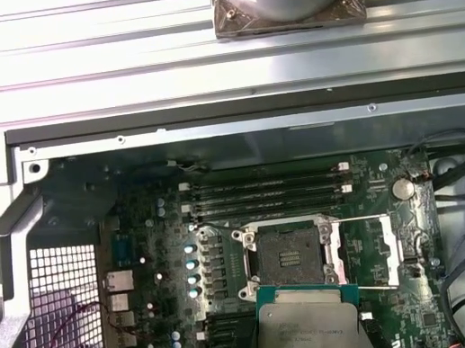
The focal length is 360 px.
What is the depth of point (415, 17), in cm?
37.1
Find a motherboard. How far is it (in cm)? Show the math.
Pixel: (204, 236)
Opposite edges: (112, 261), (442, 257)
Size in the image = sqrt((442 - 112)^2 + (261 - 257)^2) = 330 px
Physical size ≈ 30.5 cm
Depth = focal length * physical size / size in the image = 360 * 30.5 / 330 = 33.3 cm
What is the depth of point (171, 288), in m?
0.334
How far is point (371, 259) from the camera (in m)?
0.333
